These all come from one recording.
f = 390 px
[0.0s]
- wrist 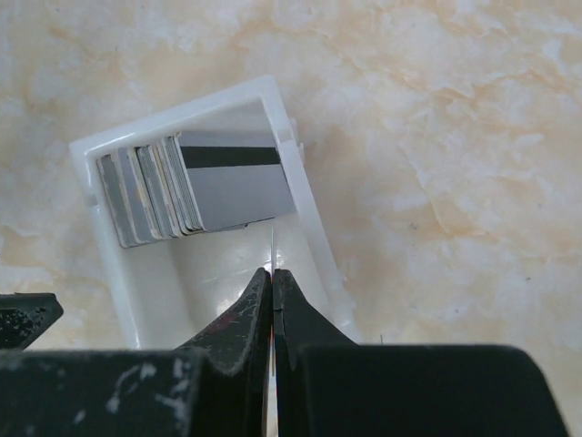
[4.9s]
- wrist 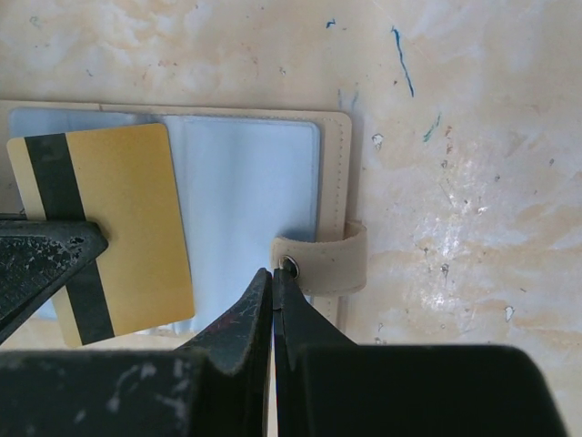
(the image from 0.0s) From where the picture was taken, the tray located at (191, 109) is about 21 cm away.
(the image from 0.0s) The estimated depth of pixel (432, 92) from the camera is 28 cm.
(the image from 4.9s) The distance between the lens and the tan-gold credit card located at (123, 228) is 16 cm.
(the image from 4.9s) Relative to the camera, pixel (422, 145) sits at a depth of 14 cm.
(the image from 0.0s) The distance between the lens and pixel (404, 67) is 29 cm.
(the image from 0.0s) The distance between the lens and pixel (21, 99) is 30 cm.
